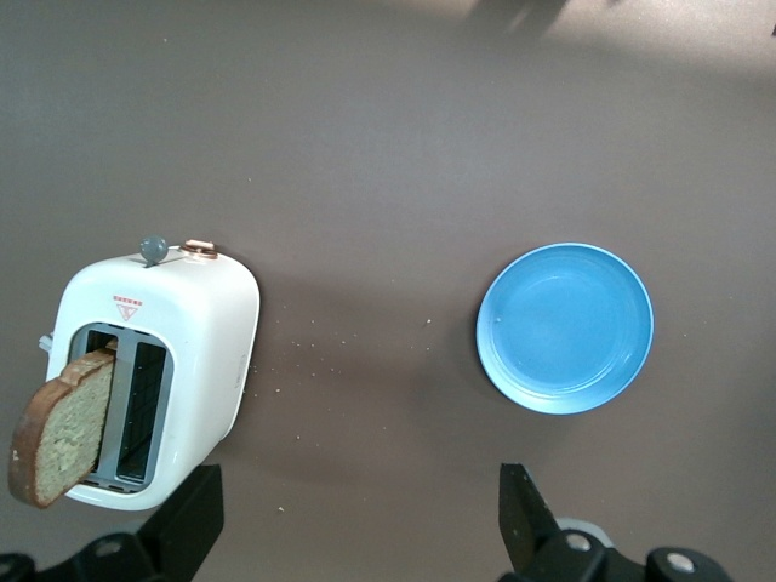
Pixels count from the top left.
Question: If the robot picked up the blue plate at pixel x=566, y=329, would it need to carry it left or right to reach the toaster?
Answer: Left.

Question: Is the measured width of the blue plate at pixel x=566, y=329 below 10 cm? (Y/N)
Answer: N.

